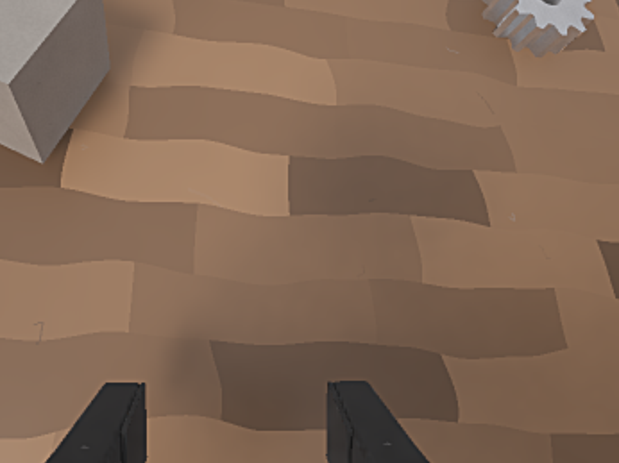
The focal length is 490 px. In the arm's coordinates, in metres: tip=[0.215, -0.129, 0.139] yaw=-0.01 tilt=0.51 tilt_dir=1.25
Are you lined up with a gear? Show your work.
Gear: at (534, 16)
Spot straight below the gripper: (214, 414)
Offset right in the image ≈ 0.139 m
Offset up in the image ≈ 0.162 m
Image right, in the arm's axes = (cos(yaw), sin(yaw)) = (cos(-0.01), sin(-0.01)) = (1.000, -0.010)
Image up, in the arm's axes = (-sin(yaw), cos(yaw)) = (0.010, 1.000)
Move = offset right · image right + offset up · image up = 0.139 · (1.000, -0.010) + 0.162 · (0.010, 1.000) = (0.141, 0.161) m
Goal = tip + move = (0.215, -0.129) + (0.141, 0.161) = (0.356, 0.032) m
Length of the move = √(0.141² + 0.161²) = 0.214 m
Lined up (within 0.02 m)? 0.214 ≥ 0.02, so no
